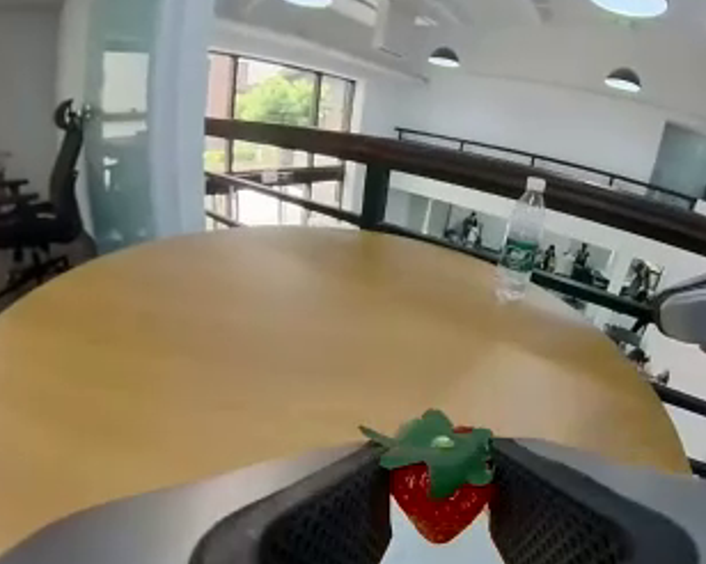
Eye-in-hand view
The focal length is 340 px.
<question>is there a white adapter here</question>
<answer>no</answer>
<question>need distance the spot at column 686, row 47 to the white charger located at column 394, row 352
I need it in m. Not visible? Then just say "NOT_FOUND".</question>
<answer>NOT_FOUND</answer>
